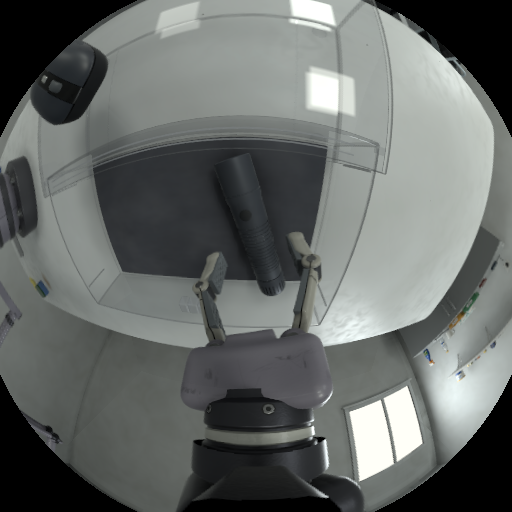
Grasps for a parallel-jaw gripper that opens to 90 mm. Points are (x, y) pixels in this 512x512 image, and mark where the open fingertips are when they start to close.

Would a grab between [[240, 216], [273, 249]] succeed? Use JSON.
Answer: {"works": false, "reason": "too_narrow"}

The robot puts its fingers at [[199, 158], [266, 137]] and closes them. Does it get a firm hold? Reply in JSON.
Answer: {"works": false, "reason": "slips"}

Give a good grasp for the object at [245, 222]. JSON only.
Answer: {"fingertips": [[232, 236], [280, 223]]}

